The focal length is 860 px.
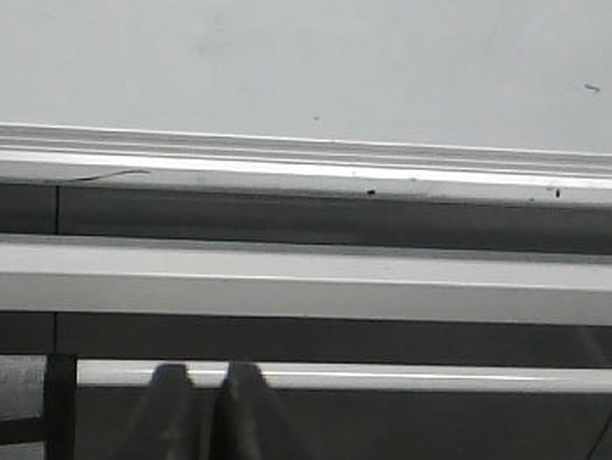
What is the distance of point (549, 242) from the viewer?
0.331 metres

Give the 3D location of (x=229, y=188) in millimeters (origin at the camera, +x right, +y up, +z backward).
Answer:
(-24, 13, -276)

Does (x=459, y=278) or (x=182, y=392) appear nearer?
(x=182, y=392)

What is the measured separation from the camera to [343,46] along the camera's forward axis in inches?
10.05

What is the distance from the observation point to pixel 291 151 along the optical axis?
0.903 ft

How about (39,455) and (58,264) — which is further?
(39,455)

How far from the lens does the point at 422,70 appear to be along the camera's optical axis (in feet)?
0.870

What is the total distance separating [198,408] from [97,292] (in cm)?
20.4

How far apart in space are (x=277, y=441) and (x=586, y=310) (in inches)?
10.61

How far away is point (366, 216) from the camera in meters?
0.302

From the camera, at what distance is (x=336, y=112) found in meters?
0.270

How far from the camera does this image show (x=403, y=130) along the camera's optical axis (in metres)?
0.278

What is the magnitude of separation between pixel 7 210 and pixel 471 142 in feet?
0.503

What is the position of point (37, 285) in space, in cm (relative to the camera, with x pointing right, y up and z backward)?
(-9.1, -1.9, -28.7)

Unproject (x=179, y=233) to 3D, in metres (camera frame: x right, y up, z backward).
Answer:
(-0.044, -0.001, -0.299)

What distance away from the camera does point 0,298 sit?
0.945ft

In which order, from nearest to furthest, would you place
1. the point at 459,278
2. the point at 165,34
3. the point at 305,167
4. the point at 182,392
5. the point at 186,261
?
the point at 182,392 < the point at 165,34 < the point at 305,167 < the point at 186,261 < the point at 459,278

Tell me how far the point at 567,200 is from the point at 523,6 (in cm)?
7.5

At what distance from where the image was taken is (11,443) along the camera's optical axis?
0.333 meters

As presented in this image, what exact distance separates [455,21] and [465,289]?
10.6 centimetres

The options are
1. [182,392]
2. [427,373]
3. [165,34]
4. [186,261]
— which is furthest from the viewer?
[427,373]

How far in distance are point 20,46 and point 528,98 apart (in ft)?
0.513

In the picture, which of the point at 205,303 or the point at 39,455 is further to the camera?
the point at 39,455
